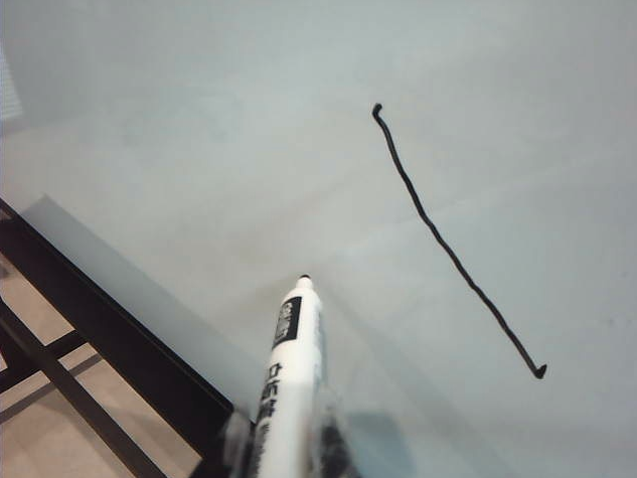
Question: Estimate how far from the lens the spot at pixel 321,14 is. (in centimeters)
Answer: Somewhere near 14.4 cm.

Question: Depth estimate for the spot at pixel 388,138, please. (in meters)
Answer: 0.144 m.

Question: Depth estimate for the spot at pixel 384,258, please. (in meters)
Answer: Somewhere near 0.166 m.

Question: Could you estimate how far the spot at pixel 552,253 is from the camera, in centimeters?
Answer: It's roughly 12.4 cm from the lens.

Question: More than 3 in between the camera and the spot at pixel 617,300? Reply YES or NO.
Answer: YES.

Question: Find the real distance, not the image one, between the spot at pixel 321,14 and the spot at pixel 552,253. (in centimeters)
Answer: Best guess: 9.9 cm.

